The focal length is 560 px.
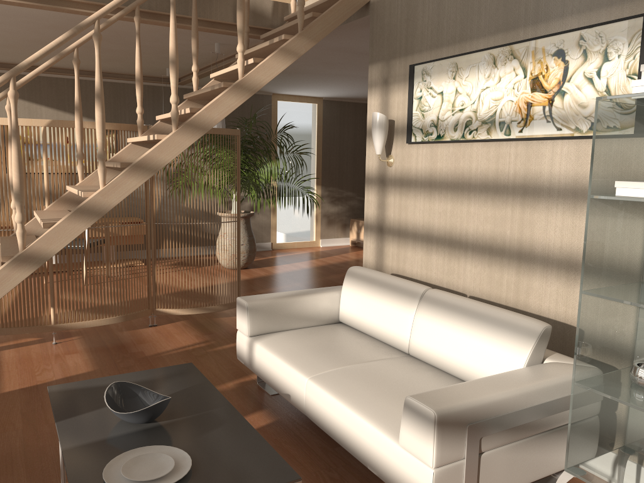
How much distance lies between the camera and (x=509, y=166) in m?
2.90

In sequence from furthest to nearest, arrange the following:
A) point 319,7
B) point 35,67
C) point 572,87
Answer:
point 35,67 → point 319,7 → point 572,87

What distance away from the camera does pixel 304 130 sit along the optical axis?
8815mm

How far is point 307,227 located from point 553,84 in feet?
21.7

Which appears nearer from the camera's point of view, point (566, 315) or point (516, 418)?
point (516, 418)

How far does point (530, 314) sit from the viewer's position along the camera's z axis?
283 centimetres

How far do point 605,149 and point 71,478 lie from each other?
2100 mm

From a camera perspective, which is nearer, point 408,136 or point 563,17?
point 563,17

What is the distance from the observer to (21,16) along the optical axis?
440cm

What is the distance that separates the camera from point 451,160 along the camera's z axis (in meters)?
3.26

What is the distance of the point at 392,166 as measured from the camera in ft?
12.3

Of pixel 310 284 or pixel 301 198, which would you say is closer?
pixel 310 284

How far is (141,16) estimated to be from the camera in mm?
4181

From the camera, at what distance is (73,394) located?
2.56 meters

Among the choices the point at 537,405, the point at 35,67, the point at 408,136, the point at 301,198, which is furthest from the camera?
the point at 301,198

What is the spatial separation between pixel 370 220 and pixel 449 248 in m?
0.83

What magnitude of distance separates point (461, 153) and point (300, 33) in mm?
1340

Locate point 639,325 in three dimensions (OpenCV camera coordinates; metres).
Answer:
(1.18, 0.31, 2.06)

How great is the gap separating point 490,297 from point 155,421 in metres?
1.83

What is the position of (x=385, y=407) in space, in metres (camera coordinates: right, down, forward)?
(0.26, 0.68, 2.27)

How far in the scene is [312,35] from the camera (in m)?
3.68

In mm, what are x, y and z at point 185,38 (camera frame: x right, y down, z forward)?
(-1247, -1858, 5109)

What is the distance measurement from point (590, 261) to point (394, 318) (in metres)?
1.29
